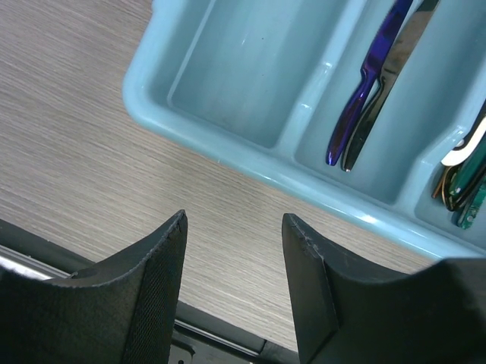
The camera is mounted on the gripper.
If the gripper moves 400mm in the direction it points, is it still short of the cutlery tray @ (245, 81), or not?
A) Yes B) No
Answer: B
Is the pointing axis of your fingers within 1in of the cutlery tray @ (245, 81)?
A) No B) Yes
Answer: A
